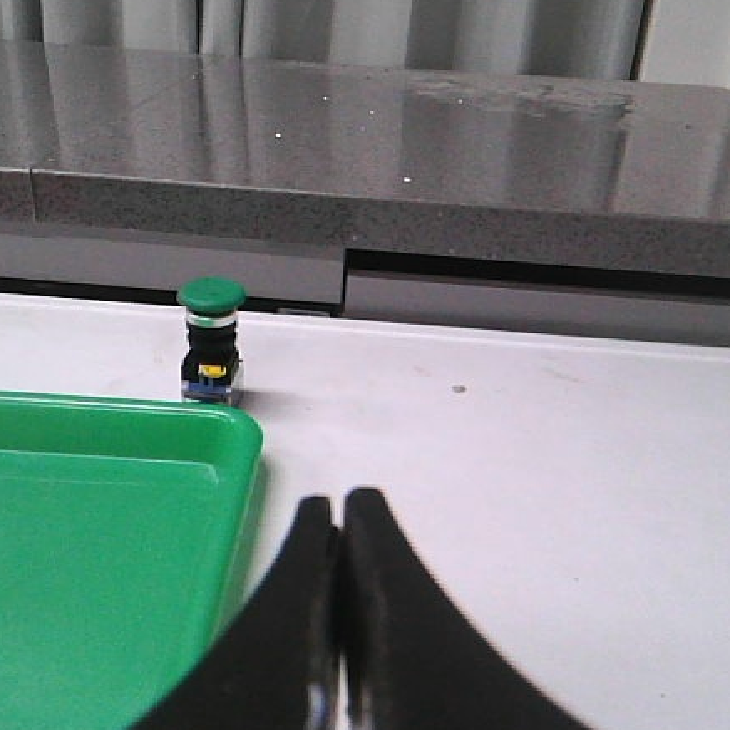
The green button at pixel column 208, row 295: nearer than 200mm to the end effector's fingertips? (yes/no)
No.

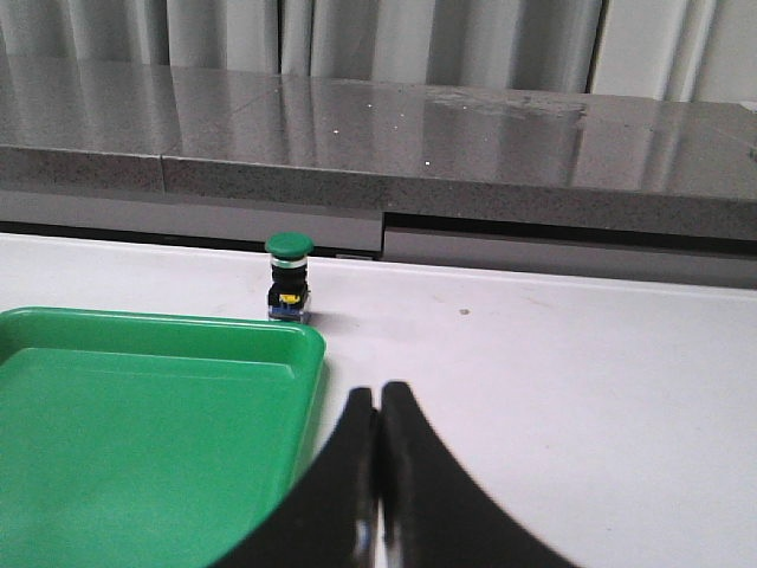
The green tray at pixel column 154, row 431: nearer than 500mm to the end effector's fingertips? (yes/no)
Yes.

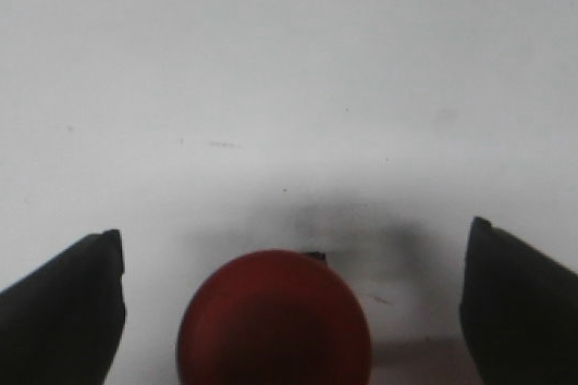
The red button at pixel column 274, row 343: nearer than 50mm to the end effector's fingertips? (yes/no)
Yes.

